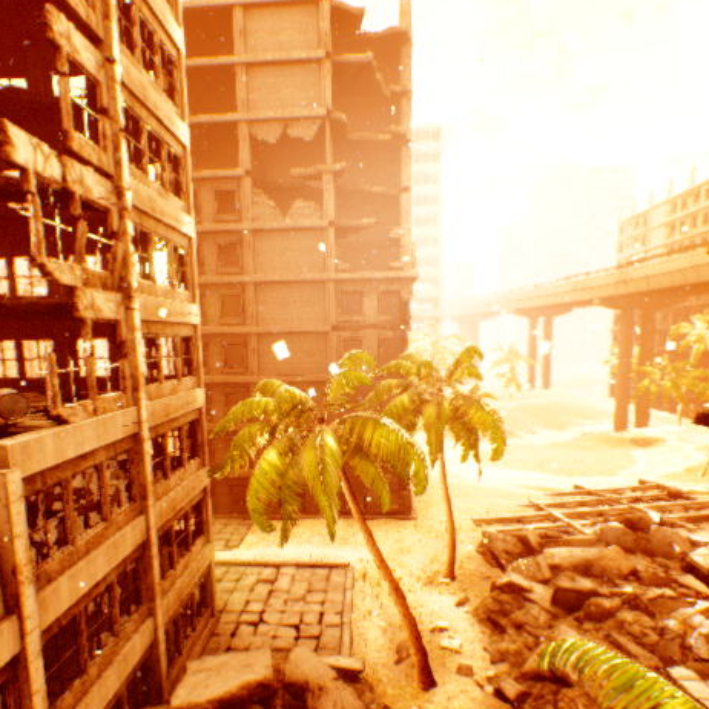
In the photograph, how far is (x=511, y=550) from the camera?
24837 millimetres

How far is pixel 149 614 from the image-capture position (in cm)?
1304

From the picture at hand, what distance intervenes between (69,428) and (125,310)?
397cm

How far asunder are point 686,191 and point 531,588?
72.4m

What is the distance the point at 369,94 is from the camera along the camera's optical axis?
34.1 meters

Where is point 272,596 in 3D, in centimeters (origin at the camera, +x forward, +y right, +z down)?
(2039, -364, 1066)

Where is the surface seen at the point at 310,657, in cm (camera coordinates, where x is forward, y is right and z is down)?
(1455, -141, 964)

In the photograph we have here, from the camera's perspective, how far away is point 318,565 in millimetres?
23125

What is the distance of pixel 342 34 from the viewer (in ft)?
110

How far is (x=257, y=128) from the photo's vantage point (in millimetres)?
30972

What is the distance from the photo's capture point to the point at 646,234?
82.0m

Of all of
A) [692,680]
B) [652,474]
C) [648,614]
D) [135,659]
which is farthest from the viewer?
[652,474]

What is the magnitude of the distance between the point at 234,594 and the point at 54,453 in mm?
14135

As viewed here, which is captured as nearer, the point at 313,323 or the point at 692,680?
the point at 692,680

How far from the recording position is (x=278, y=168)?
128ft

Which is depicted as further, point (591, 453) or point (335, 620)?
point (591, 453)

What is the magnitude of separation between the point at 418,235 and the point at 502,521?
179ft

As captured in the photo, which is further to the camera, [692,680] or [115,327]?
[115,327]

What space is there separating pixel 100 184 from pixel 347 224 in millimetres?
20127

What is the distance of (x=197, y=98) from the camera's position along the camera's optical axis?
113 ft

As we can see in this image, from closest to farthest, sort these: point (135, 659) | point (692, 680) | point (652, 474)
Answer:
point (692, 680)
point (135, 659)
point (652, 474)

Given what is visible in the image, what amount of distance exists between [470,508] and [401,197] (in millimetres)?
22052

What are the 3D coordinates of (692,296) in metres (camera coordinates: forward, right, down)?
(69.93, 45.87, -7.37)
